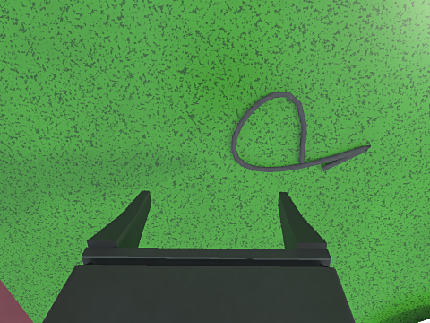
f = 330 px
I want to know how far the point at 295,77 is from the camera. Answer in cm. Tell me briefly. It's roughly 23.0 cm from the lens.
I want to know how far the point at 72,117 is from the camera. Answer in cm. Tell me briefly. It's roughly 25.4 cm from the lens.
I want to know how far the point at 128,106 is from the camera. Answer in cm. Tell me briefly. It's roughly 24.7 cm from the lens.
